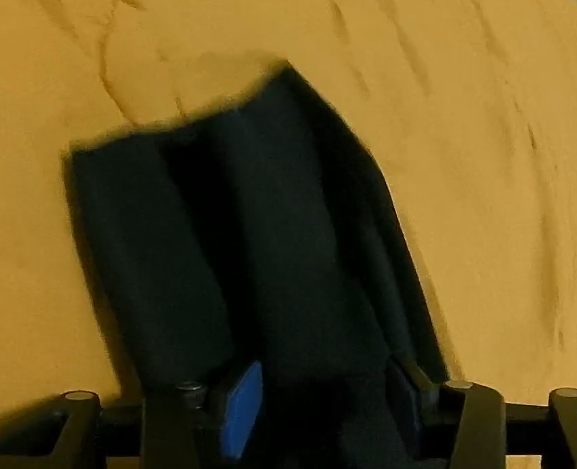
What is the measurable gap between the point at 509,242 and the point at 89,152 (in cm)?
26.7

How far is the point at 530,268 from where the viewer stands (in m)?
0.33

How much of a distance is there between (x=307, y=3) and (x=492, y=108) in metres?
0.19

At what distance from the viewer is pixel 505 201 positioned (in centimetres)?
32.6

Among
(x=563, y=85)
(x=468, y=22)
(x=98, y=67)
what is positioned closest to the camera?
(x=98, y=67)

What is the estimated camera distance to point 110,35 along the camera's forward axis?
0.522 ft

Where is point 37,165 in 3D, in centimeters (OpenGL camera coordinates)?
(-7.1, 2.0, -13.0)

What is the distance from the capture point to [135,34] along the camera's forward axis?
6.56 inches

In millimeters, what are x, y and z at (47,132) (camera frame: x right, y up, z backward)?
(-71, 30, -135)

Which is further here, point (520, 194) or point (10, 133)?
point (520, 194)

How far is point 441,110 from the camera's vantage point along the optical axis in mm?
302

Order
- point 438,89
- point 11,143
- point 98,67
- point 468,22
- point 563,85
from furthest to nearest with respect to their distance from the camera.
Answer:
point 563,85 > point 468,22 > point 438,89 > point 98,67 > point 11,143

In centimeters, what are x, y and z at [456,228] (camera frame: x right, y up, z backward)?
(9.3, 0.4, -27.1)

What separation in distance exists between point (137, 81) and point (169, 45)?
0.02 m

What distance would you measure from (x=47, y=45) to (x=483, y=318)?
0.812ft

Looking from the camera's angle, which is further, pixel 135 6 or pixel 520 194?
pixel 520 194

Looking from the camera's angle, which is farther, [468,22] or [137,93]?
[468,22]

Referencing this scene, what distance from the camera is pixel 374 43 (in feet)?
0.90

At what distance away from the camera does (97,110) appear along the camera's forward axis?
14.9 centimetres

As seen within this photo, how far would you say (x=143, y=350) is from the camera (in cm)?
13.0

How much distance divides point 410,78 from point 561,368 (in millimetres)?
234

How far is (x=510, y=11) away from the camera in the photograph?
0.45 meters

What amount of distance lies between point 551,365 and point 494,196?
0.417 ft
